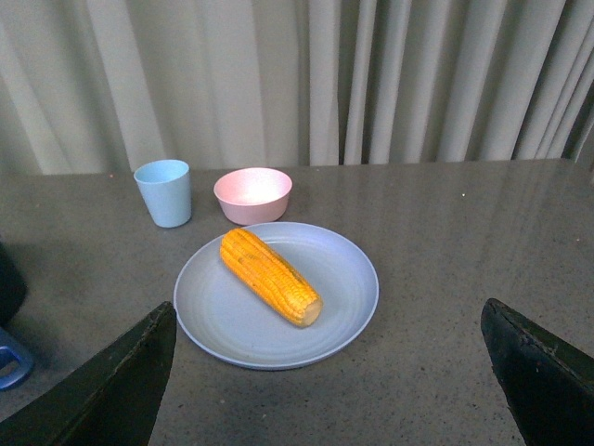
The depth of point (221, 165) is 75.4 cm.
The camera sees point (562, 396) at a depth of 7.3 cm.
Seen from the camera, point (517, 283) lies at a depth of 44.8 cm.
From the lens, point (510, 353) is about 8.8 cm away.
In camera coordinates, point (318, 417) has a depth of 31.0 cm.
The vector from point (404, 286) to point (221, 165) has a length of 46.3 cm.
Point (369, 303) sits 39.6 cm from the camera.
